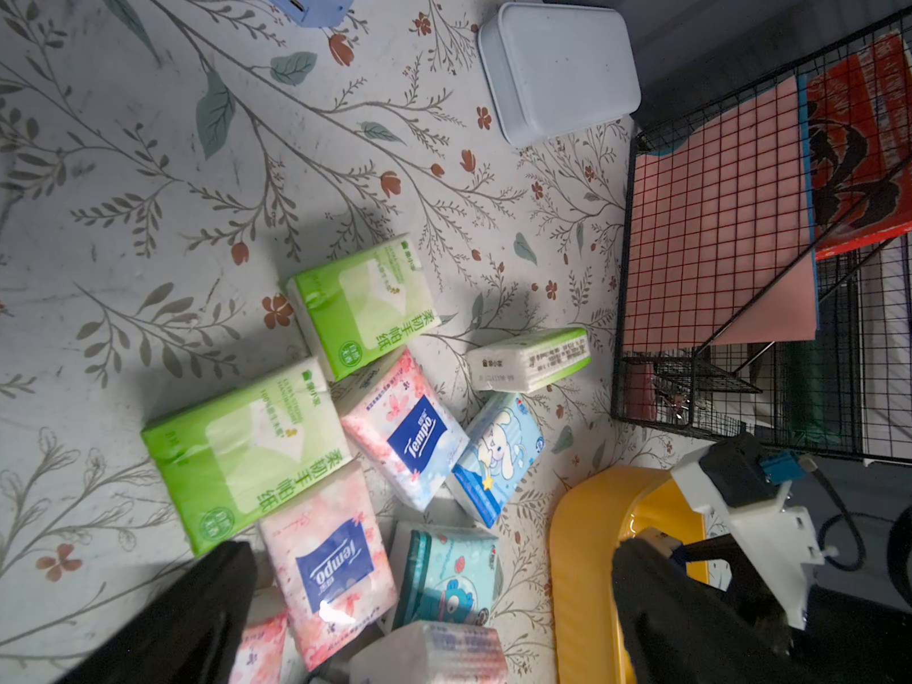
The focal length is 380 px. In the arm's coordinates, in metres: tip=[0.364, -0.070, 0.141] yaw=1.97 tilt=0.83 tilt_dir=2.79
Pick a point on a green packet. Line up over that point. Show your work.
Green packet: pixel (248, 448)
Where the gripper would land: (298, 482)
Error right in the picture ~ -0.022 m
Error up in the picture ~ 0.016 m
Picture right, in the arm's axes = (cos(yaw), sin(yaw)) = (cos(1.97), sin(1.97)) = (-0.389, 0.921)
Picture up, in the arm's axes = (-sin(yaw), cos(yaw)) = (-0.921, -0.389)
Move = error right * picture right + error up * picture up = -0.022 * (-0.389, 0.921) + 0.016 * (-0.921, -0.389) = (-0.006, -0.026) m
Goal = tip + move = (0.364, -0.070) + (-0.006, -0.026) = (0.358, -0.096) m
Distance to move = sqrt((-0.006)**2 + (-0.026)**2) = 0.027 m
Lined up before the move (within 0.02 m)? 0.027 >= 0.02, so no
